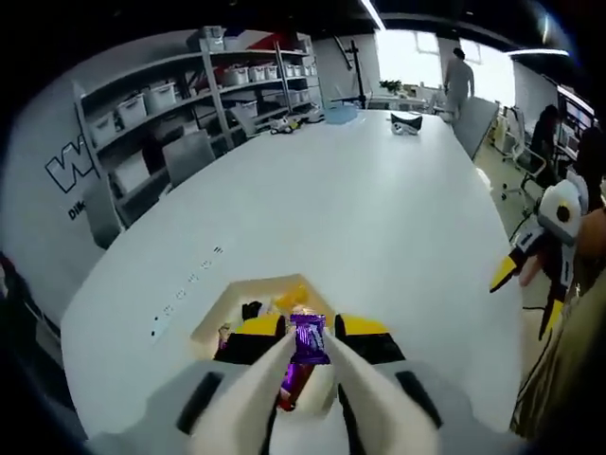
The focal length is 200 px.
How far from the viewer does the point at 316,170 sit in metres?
0.600

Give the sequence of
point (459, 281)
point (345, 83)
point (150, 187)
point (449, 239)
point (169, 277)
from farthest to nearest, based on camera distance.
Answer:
point (345, 83) → point (150, 187) → point (169, 277) → point (449, 239) → point (459, 281)

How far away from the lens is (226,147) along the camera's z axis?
2.062 m

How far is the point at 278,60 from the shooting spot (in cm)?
233.6

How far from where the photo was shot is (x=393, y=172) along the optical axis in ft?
1.698

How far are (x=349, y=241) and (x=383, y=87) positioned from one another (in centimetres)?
359.4

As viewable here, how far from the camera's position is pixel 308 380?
178mm

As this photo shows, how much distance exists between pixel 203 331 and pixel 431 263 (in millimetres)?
360

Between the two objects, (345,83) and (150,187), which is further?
(345,83)

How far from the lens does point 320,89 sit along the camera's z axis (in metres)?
3.720

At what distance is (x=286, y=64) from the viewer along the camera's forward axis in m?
2.569

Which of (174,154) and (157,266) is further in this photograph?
(174,154)

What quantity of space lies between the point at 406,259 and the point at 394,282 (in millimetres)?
52

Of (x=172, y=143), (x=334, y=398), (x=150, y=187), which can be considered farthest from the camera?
(x=150, y=187)

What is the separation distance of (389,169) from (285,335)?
0.556m

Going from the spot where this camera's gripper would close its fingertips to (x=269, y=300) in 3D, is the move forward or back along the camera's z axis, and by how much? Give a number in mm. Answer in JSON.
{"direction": "forward", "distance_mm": 147}

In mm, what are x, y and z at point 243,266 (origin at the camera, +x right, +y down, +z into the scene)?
(-115, 71, 346)

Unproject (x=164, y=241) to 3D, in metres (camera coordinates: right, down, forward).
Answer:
(-0.404, 0.039, 0.460)

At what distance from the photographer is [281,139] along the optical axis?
97.2cm

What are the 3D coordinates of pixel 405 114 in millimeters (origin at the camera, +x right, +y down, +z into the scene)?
(776, -891, 1253)

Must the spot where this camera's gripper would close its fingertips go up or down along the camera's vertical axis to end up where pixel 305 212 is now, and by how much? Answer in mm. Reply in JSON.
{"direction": "up", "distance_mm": 83}

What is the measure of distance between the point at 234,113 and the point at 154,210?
1551 mm

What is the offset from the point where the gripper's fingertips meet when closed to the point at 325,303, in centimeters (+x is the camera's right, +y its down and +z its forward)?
(2.5, 4.4, 11.0)

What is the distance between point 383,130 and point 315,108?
0.537m

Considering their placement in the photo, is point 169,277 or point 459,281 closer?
point 459,281

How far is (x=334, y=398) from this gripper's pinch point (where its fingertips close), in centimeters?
15.2

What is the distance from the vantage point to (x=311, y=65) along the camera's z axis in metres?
3.165
